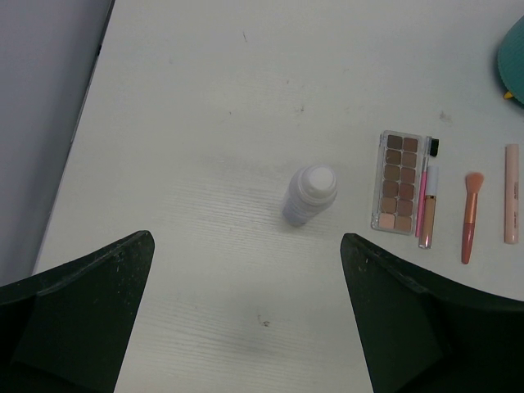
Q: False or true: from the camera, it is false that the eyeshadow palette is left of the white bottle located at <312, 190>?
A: True
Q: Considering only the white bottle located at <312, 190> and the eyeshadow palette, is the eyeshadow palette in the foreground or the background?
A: The background
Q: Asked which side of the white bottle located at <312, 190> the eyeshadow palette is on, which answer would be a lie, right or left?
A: Left
